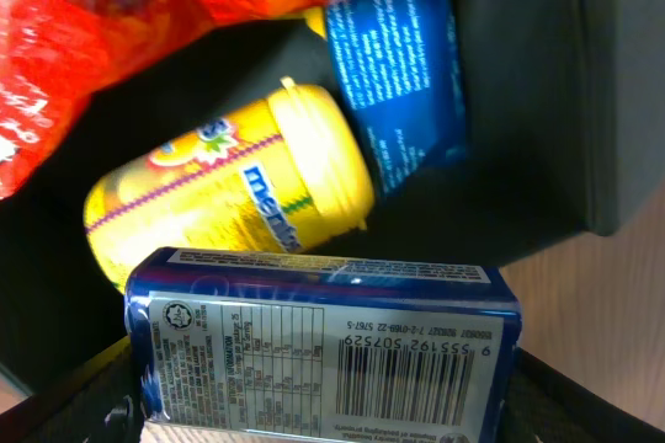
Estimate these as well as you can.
If the photo is rotated 90 degrees clockwise, which ends up farther left: the blue packet at (390, 37) or the lid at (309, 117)?
Answer:
The lid
If the picture were mirrored top-to-bottom, would the lid then sit nearer the top edge than the blue packet at (390, 37)?
Answer:
Yes
